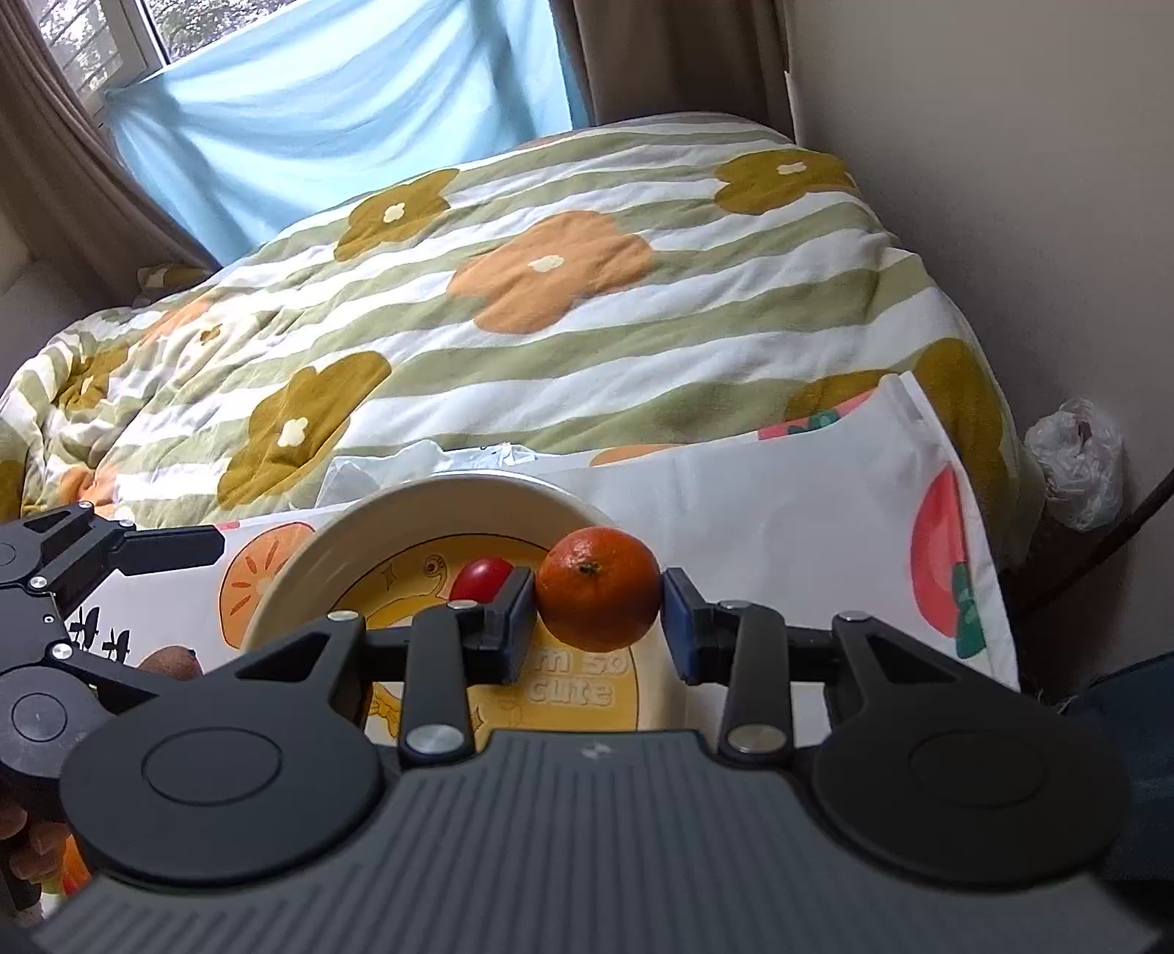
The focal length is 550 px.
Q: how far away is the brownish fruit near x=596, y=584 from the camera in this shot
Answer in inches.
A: approx. 5.0 inches
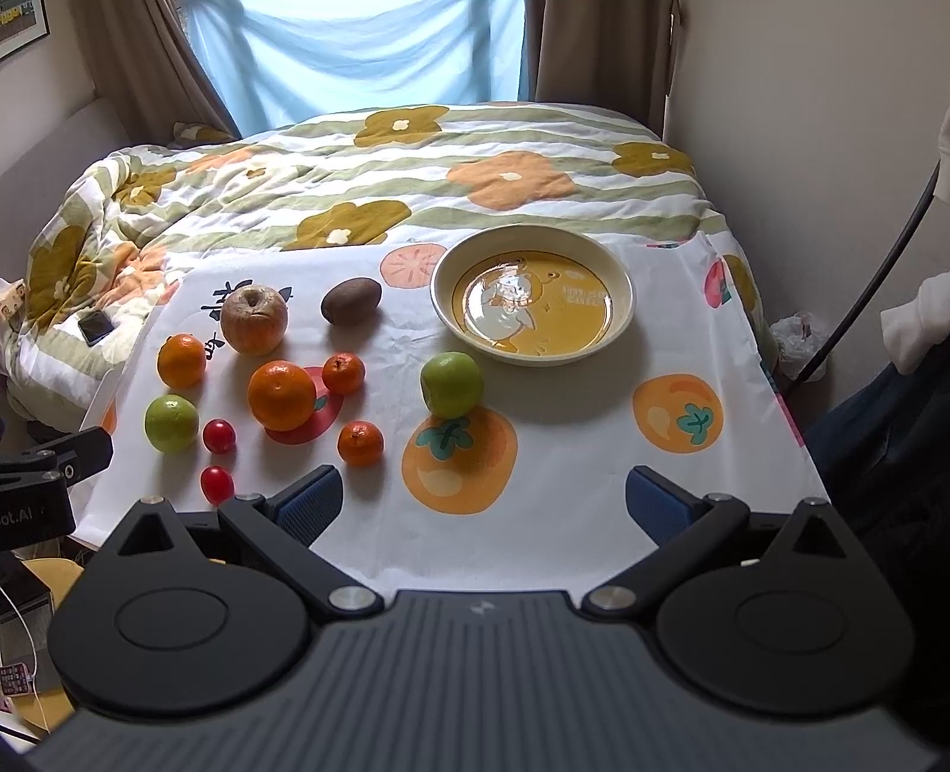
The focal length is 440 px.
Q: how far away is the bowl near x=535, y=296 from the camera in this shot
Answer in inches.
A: approx. 18.1 inches
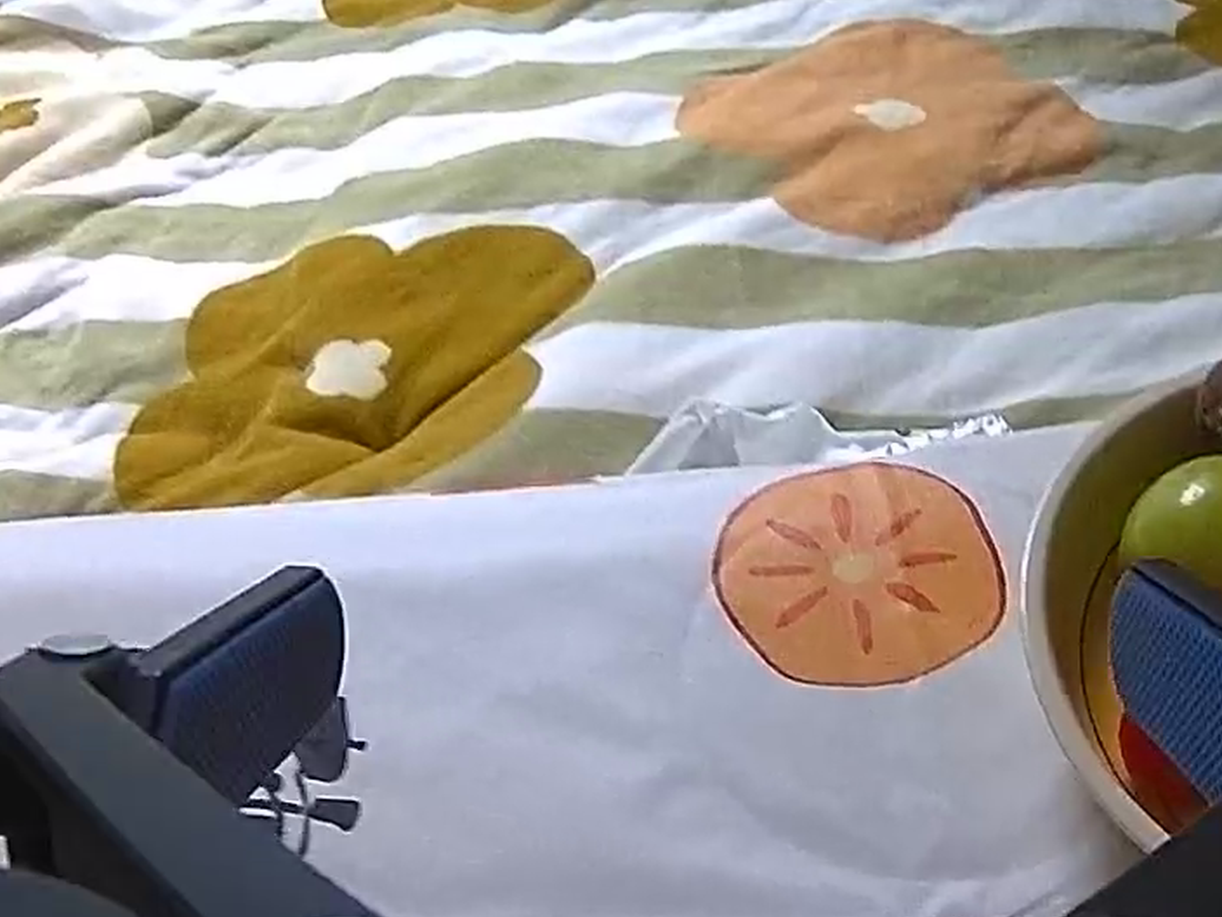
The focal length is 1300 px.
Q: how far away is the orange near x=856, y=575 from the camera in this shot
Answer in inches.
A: approx. 14.5 inches
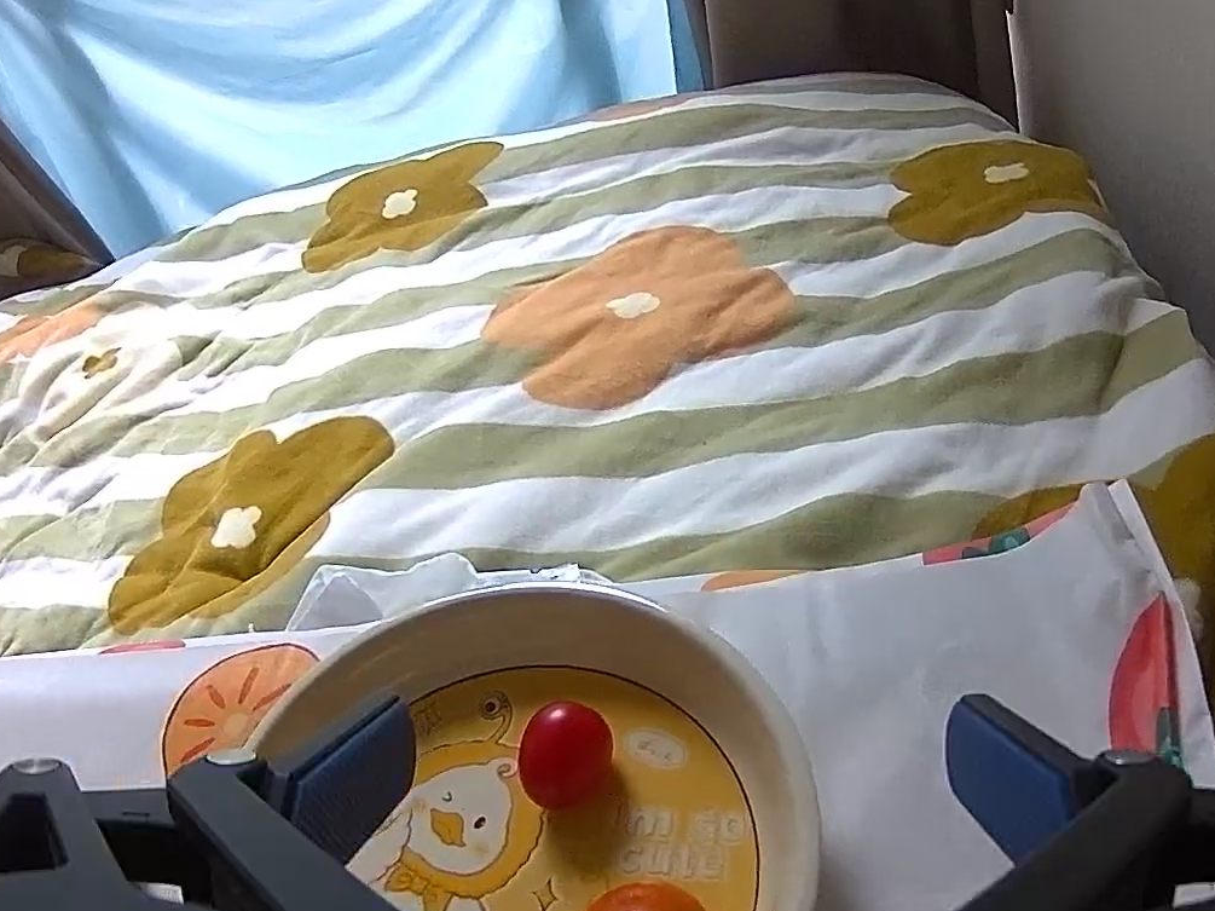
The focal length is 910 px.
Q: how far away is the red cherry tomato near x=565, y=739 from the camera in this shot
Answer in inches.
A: approx. 11.0 inches
